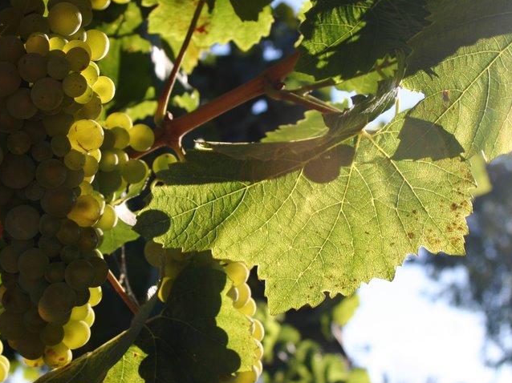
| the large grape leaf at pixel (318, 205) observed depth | 486 mm |
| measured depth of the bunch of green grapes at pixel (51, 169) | 428 mm |
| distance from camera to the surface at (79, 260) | 432 mm |
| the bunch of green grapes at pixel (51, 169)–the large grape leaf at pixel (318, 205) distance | 129 mm |
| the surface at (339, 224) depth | 489 mm |
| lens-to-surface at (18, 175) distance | 426 mm |
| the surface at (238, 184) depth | 473 mm |
